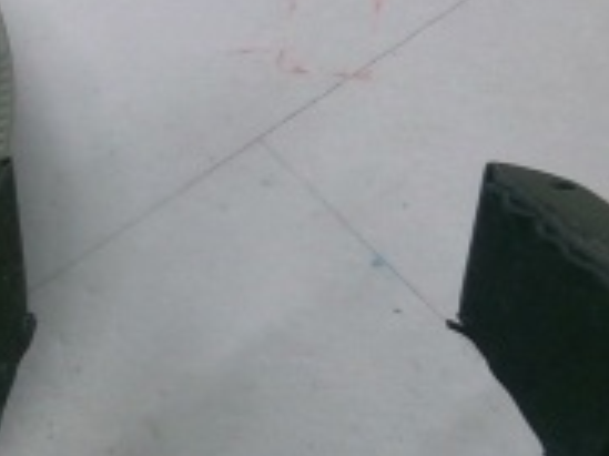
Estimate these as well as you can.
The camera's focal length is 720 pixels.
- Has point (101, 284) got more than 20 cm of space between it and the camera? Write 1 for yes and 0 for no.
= 0
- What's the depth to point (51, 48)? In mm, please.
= 191
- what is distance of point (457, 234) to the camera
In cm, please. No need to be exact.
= 17
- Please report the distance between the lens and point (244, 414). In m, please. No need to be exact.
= 0.14
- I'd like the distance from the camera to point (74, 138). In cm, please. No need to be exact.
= 18
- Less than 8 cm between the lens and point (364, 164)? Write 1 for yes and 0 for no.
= 0
